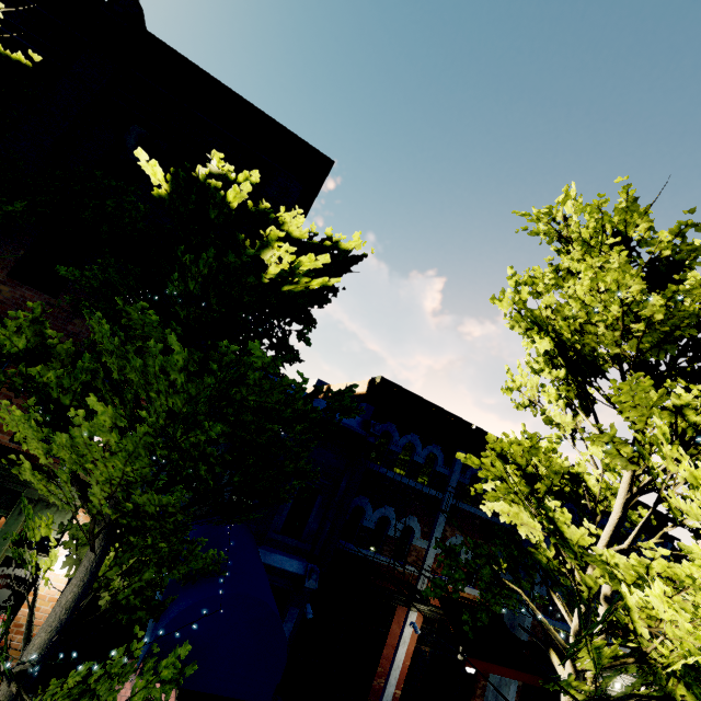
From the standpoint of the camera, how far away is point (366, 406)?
11.5 m

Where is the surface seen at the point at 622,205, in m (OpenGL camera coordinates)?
(6.68, 3.56, -8.60)

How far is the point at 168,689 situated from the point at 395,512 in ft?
24.9

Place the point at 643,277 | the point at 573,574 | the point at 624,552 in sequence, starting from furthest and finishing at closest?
the point at 643,277, the point at 624,552, the point at 573,574

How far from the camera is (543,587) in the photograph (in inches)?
504

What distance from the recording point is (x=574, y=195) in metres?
10.2

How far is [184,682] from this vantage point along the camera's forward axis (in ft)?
15.6

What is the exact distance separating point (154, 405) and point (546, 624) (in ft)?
30.1

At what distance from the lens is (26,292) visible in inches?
301

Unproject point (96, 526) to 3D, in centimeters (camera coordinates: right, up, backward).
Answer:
(-352, -244, -487)

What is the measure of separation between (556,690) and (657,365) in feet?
40.8

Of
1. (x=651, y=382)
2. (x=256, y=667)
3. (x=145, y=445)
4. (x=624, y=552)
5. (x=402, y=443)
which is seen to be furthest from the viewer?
(x=402, y=443)

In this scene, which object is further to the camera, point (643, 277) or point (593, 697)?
point (643, 277)

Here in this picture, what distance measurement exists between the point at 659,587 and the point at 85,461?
337 inches

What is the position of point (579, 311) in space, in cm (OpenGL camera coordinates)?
(609, 103, -930)

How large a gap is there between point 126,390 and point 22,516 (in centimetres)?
531

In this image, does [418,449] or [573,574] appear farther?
[418,449]

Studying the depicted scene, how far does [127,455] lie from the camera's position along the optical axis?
13.0 ft

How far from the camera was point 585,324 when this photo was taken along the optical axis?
9.24 metres

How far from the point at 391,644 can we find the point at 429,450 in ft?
19.7

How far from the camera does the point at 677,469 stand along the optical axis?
579 centimetres

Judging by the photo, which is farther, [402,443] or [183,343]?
[402,443]

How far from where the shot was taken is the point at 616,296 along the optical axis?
8570mm
